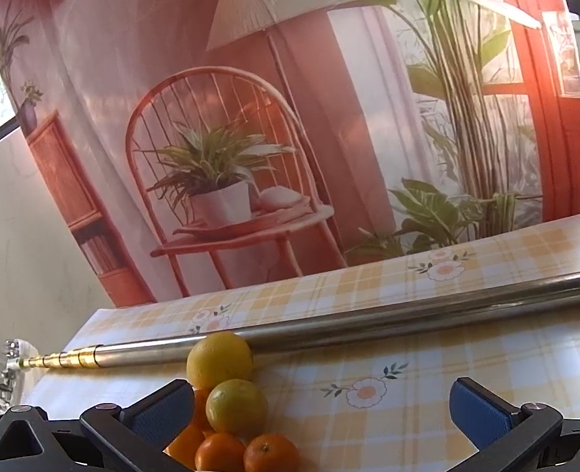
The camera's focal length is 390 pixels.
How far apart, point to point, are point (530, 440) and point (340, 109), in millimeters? 646 millimeters
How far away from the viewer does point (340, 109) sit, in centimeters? 65.1 centimeters
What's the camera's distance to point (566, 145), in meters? 0.529 meters
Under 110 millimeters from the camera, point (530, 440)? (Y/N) Y
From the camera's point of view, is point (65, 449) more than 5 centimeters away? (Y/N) Y
